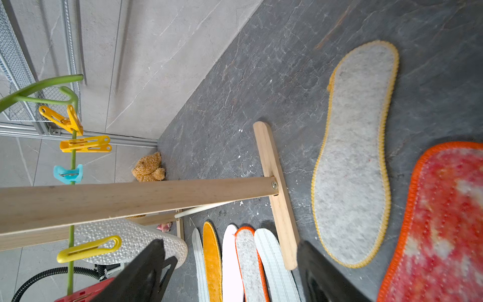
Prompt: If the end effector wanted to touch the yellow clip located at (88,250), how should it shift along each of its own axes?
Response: Left by 16 centimeters, down by 8 centimeters, forward by 5 centimeters

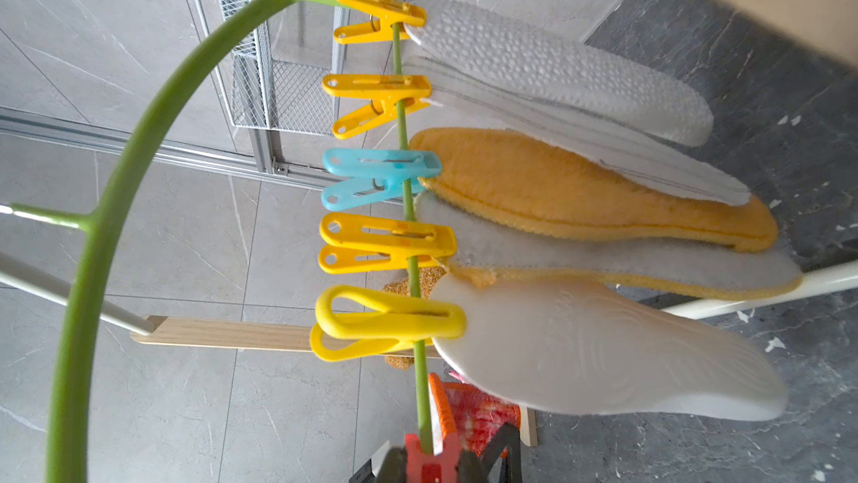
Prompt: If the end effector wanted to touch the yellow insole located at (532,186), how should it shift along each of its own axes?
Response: Right by 5 centimeters, up by 4 centimeters, forward by 11 centimeters

